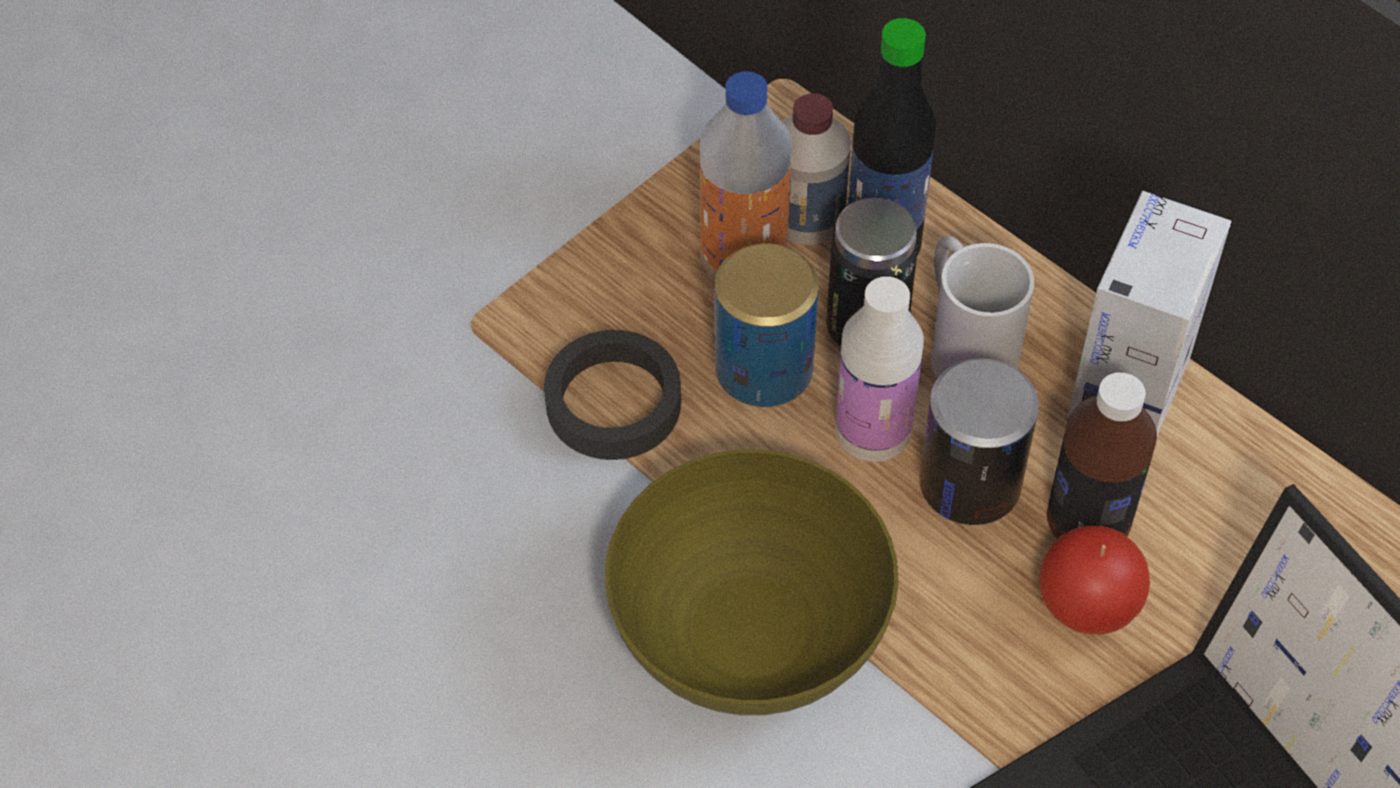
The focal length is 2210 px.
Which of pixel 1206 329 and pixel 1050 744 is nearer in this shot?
pixel 1050 744

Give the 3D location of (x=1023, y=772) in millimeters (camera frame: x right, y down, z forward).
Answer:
(214, 250, 1462)

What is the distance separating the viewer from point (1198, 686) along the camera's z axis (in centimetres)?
149.7

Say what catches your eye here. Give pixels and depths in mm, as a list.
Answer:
- jar [868, 256]: 1572 mm
- box [1152, 301]: 1488 mm

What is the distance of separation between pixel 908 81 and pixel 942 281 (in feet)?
0.473

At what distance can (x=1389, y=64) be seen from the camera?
1734 millimetres

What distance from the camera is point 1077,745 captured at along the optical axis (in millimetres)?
1473

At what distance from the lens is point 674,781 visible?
1.476 metres

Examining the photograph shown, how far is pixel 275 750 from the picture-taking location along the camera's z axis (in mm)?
1490

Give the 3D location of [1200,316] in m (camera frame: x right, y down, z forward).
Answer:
(0.361, -0.056, 1.595)

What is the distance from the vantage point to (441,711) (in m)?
1.506

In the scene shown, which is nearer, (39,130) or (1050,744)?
(1050,744)

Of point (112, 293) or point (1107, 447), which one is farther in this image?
point (112, 293)

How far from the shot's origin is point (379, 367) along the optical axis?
5.479 ft

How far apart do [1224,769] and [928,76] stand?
967 mm

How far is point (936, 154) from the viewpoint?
230.9 cm

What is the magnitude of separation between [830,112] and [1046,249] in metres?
0.666

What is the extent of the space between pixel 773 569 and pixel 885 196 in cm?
29.6
